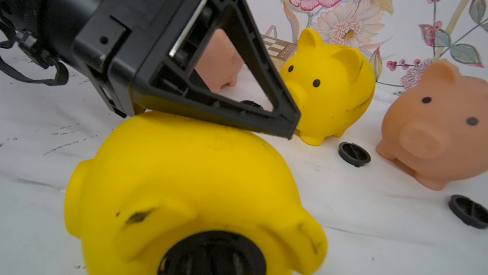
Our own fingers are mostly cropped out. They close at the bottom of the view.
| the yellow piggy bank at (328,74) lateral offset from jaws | 12.0cm right |
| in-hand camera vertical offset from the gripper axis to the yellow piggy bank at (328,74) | 3.9cm up |
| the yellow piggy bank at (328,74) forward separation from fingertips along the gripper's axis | 17.8cm |
